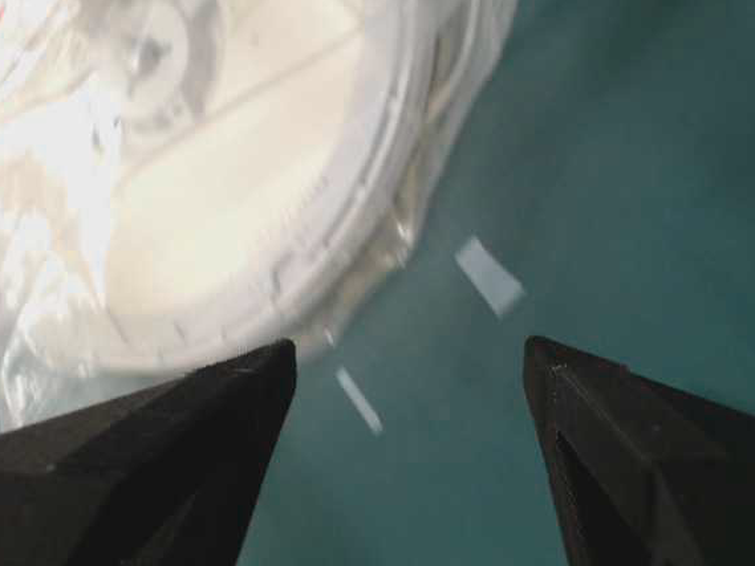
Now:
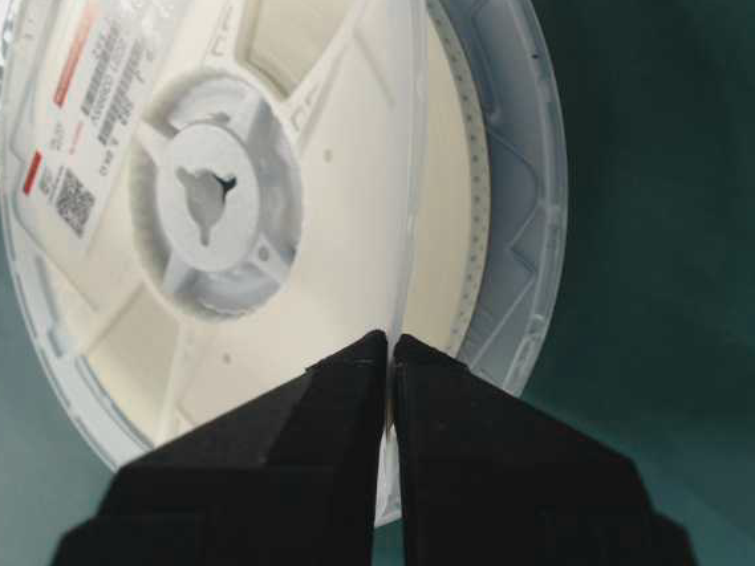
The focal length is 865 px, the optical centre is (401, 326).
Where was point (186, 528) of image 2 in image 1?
on the gripper
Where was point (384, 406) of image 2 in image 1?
on the gripper
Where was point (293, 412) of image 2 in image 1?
on the gripper
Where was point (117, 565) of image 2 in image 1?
on the gripper
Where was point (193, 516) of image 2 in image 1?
on the gripper
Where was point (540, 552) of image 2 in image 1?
on the gripper
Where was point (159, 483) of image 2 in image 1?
on the gripper
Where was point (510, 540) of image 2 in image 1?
on the gripper
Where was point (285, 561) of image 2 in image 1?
on the gripper
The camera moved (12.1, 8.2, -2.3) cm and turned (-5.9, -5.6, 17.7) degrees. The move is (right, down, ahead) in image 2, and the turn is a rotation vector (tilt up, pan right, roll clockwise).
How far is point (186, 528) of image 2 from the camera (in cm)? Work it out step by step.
Same point in image 1: it moves with the camera, so can't triangulate
Depth ~ 8.0 cm
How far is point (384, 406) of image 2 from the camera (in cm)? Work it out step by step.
Same point in image 1: it moves with the camera, so can't triangulate
Depth ~ 13.2 cm
